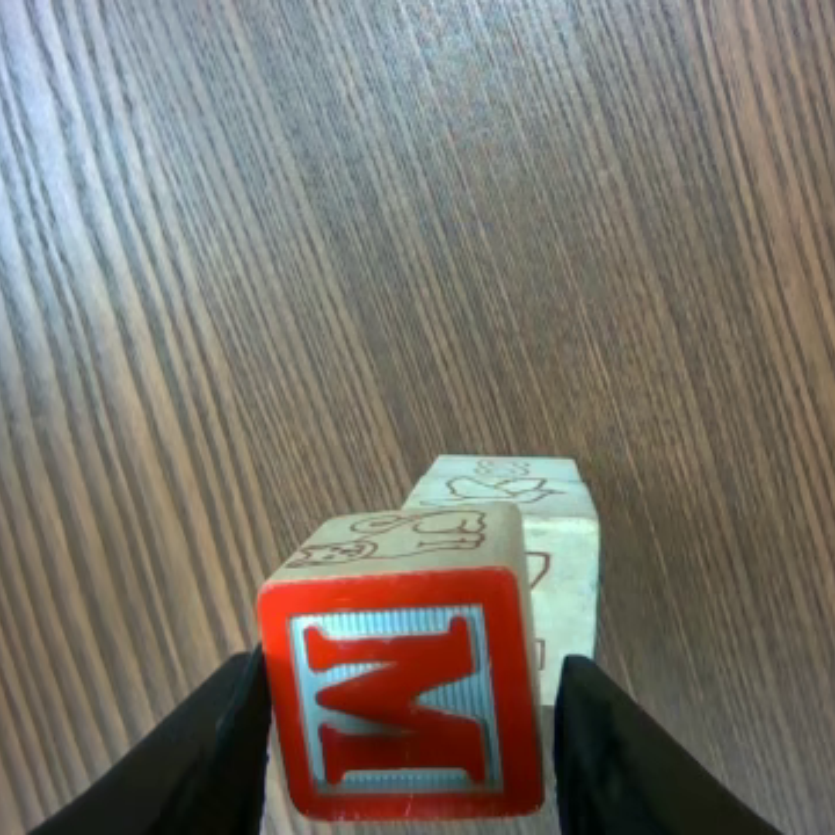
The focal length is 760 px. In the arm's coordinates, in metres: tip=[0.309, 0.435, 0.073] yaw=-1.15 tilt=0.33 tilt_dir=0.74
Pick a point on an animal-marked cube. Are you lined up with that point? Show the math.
Animal-marked cube: pixel (397, 622)
Spot straight below the gripper: (411, 691)
Offset right in the picture: about 0.000 m
Offset up in the picture: about 0.012 m
Picture right, in the arm's axes = (cos(yaw), sin(yaw)) = (cos(-1.15), sin(-1.15)) = (0.408, -0.913)
Picture up, in the arm's axes = (-sin(yaw), cos(yaw)) = (0.913, 0.408)
Move = offset right * picture right + offset up * picture up = 0.000 * (0.408, -0.913) + 0.012 * (0.913, 0.408) = (0.011, 0.005) m
Goal = tip + move = (0.309, 0.435) + (0.011, 0.005) = (0.320, 0.440) m
Length of the move = sqrt(0.011^2 + 0.005^2) = 0.012 m
Lined up (within 0.02 m)? 0.012 < 0.02, so yes
